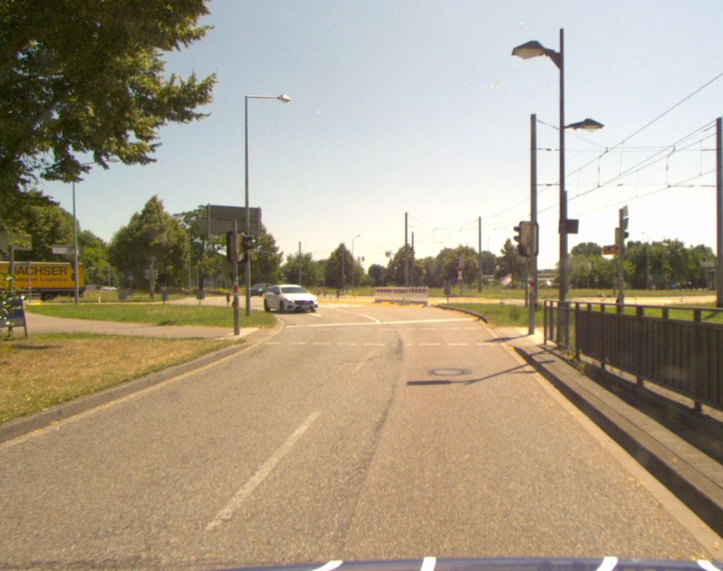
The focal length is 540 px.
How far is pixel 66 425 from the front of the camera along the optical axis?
6857mm

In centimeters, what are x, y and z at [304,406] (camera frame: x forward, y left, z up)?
(743, 70, -164)

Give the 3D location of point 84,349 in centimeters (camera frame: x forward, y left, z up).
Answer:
(1429, 668, -160)

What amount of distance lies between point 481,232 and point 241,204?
1603 inches

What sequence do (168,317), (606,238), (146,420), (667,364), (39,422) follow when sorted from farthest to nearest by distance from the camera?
(606,238)
(168,317)
(146,420)
(39,422)
(667,364)

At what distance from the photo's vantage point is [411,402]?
7.31 meters

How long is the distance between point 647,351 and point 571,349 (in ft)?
11.4

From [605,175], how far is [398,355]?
48.1 ft

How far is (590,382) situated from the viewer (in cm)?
717

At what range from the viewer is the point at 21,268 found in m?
52.6

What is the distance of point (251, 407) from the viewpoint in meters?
7.46

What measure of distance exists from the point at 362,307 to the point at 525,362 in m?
21.7

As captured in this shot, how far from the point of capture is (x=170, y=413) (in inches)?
293

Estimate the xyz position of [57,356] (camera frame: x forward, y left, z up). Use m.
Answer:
(13.22, 6.76, -1.61)

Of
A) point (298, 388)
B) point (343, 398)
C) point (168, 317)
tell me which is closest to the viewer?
point (343, 398)

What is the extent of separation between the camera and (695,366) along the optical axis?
447 centimetres

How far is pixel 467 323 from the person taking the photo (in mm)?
18608

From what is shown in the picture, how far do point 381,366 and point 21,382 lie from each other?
5.91 metres

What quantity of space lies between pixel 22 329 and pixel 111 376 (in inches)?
556

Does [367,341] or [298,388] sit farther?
[367,341]

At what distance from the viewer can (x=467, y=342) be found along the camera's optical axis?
13.7 m

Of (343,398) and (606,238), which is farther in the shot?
(606,238)
